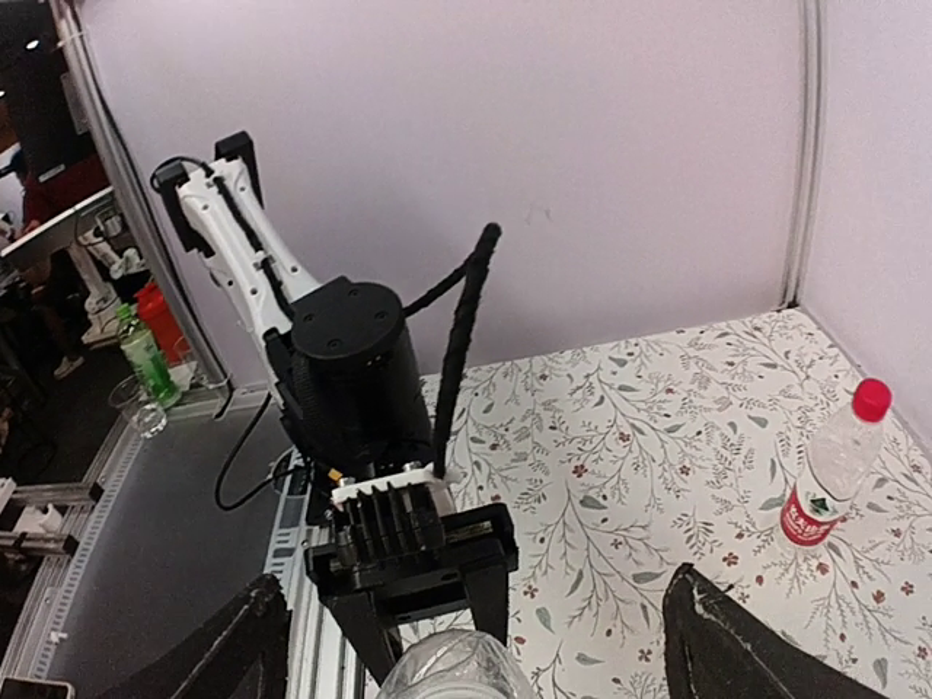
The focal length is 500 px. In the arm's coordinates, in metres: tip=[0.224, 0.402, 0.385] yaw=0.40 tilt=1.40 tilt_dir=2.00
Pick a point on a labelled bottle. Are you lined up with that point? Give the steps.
Labelled bottle: pixel (842, 452)
Spot straight below the gripper: below the picture
Gap right in the picture ≈ 0.270 m
Gap up in the picture ≈ 0.163 m
Picture right, in the arm's axes = (cos(yaw), sin(yaw)) = (cos(0.40), sin(0.40)) = (0.921, 0.389)
Picture up, in the arm's axes = (-sin(yaw), cos(yaw)) = (-0.389, 0.921)
Move = gap right × picture right + gap up × picture up = 0.270 × (0.921, 0.389) + 0.163 × (-0.389, 0.921) = (0.185, 0.255) m
Target = tip + move = (0.224, 0.402) + (0.185, 0.255) = (0.409, 0.657) m
Distance to move = √(0.185² + 0.255²) = 0.315 m
Lined up (within 0.02 m)? 0.315 ≥ 0.02, so no
